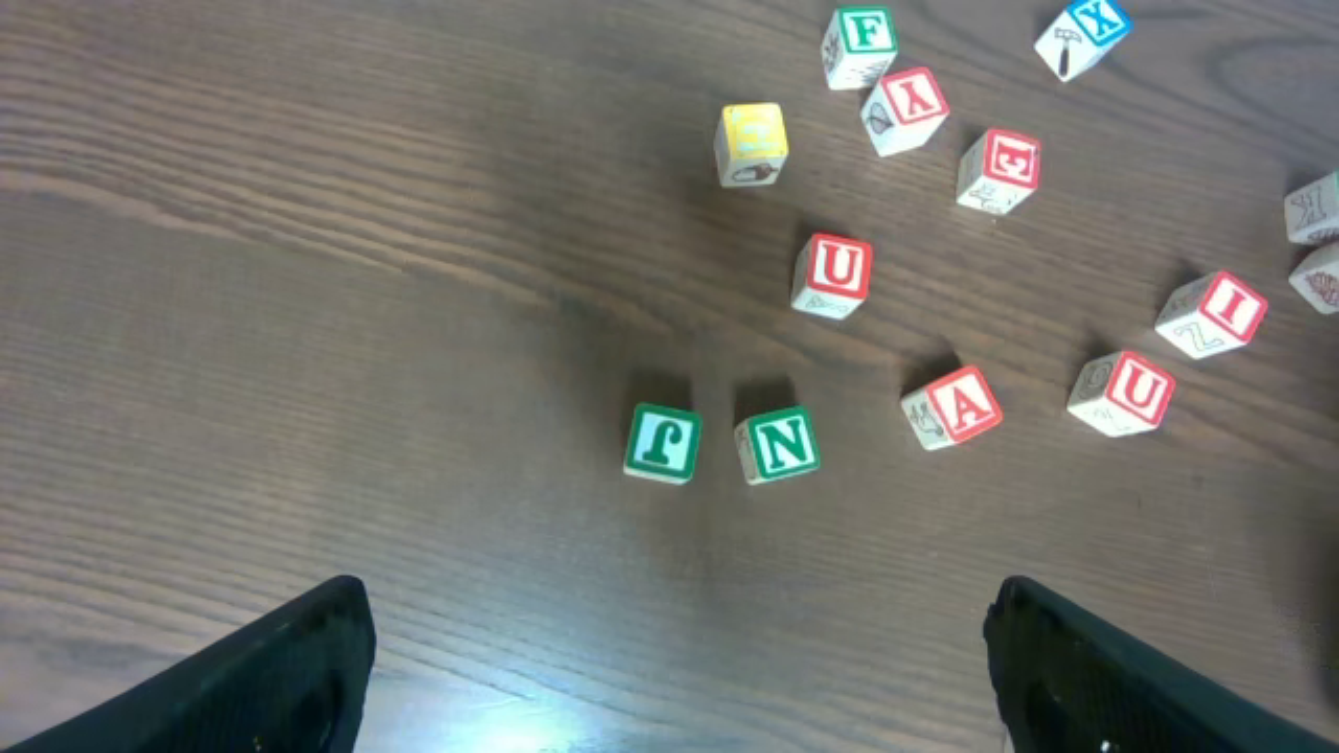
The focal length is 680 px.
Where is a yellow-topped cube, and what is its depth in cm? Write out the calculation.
Location: (750, 143)
Edges: (749, 106), (754, 185)
Apparent size = sqrt((754 - 749)**2 + (185 - 106)**2) = 79 px
Real size ~ 4.0 cm
Distance from the camera = focal length * real size / apparent size = 680 * 4.0 / 79 = 34.4 cm
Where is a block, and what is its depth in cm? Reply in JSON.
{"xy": [1210, 316], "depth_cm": 34.5}
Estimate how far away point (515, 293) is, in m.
0.346
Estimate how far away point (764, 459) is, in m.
0.308
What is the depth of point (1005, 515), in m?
0.343
